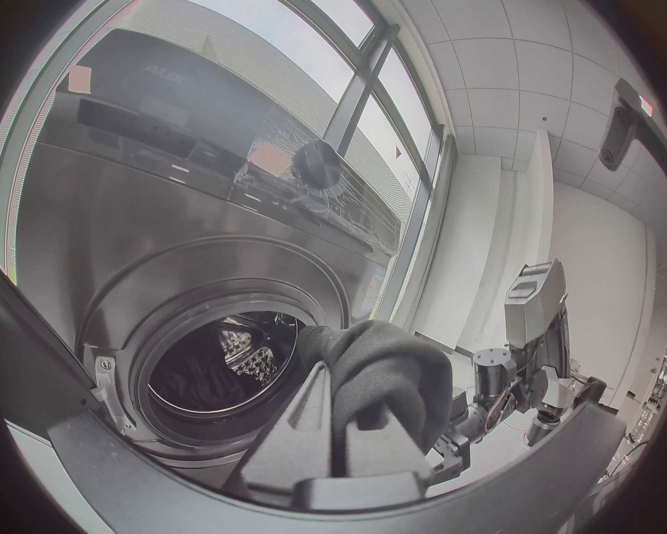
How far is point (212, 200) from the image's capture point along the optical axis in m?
0.136

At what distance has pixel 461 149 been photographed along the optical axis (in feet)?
6.658

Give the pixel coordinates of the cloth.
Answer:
(389,367)

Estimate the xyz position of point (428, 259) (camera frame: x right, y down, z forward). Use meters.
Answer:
(1.140, -0.087, 2.016)

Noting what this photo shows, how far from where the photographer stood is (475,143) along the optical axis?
5.840 feet

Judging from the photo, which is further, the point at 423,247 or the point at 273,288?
the point at 423,247

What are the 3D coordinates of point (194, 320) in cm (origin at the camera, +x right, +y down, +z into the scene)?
(-14.3, 5.6, 15.4)

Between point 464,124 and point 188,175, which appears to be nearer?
point 188,175

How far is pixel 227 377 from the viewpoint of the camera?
358 millimetres

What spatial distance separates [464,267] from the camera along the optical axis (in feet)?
6.335

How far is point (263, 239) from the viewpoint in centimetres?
18.7

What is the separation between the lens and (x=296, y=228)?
210 millimetres

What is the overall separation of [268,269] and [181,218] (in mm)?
109

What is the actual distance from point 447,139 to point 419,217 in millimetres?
1350

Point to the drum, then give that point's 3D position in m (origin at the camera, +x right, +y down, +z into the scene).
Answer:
(215, 362), at (-0.289, 0.235, 0.362)

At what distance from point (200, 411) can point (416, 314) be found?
2378 mm

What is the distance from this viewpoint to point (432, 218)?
1983 millimetres

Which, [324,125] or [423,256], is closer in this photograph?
[324,125]

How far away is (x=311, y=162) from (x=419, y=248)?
207.3cm
